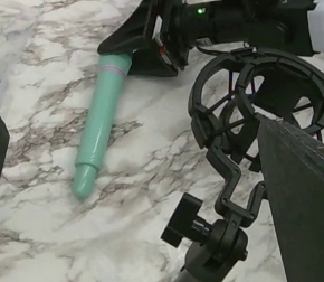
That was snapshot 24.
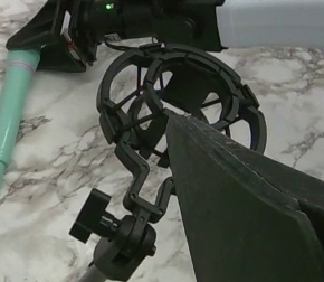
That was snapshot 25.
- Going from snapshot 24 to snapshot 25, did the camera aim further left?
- no
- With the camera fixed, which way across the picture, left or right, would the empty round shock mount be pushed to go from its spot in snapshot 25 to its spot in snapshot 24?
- right
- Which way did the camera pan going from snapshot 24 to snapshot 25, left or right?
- right
